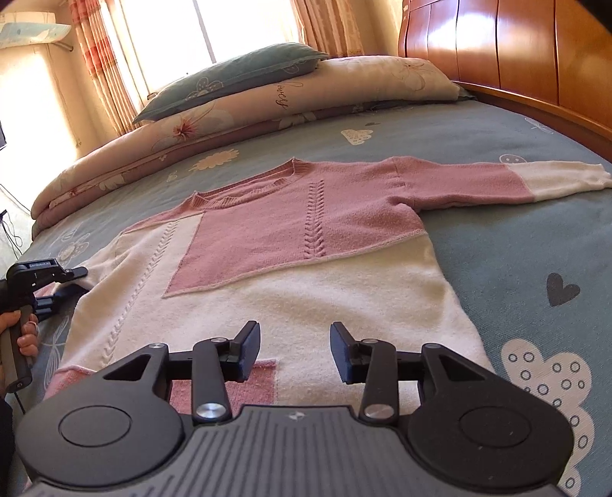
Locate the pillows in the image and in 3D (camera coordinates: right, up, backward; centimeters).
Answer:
[248,71], at (-15.9, 62.2, -76.5)

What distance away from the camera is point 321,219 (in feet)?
1.049

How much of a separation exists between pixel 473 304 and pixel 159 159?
1.001m

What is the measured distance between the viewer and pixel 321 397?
16.4 centimetres

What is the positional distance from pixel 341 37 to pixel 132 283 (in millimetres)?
2299

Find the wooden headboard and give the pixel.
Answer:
(517, 49)

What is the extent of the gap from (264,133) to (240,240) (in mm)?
635

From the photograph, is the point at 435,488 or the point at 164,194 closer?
the point at 435,488

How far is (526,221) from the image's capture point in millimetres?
237

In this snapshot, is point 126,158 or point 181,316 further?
point 126,158

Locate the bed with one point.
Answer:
(517, 236)

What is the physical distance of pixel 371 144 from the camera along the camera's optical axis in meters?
0.513

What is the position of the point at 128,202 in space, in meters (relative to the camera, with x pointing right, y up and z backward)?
(-0.470, 0.168, -0.680)

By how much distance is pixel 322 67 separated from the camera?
774mm

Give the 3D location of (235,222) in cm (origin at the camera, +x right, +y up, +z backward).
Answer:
(-8.7, 5.7, -38.9)

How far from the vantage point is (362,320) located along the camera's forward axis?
200 mm

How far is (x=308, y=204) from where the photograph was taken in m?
0.368

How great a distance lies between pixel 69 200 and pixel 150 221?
33.78 inches

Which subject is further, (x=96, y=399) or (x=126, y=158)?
(x=126, y=158)

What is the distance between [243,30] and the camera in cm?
178.7
